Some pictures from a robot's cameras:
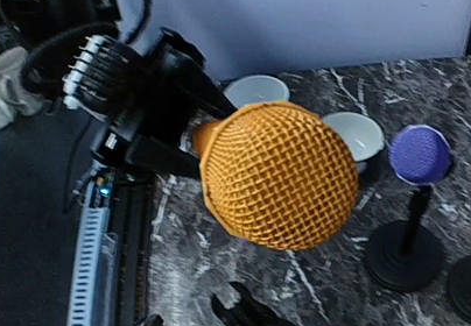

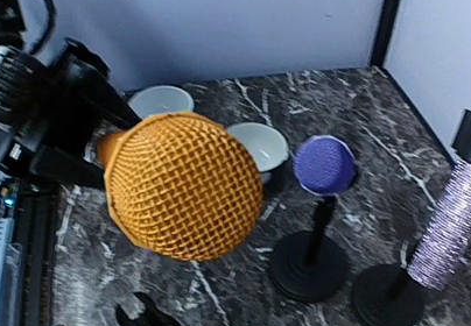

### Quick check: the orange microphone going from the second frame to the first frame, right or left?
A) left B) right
B

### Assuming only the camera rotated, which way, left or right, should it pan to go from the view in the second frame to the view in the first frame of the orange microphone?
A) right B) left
B

